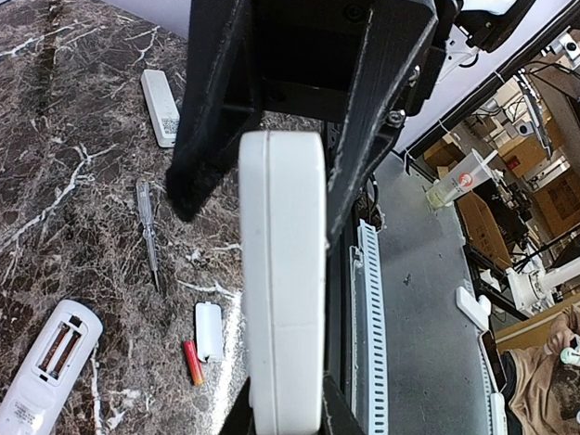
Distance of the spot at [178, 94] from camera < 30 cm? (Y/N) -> N.
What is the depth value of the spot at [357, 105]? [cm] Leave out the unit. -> 8
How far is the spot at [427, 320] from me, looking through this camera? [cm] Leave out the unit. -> 52
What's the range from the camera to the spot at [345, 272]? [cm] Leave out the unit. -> 46
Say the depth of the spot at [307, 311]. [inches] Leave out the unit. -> 2
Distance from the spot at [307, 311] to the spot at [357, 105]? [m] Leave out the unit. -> 0.05
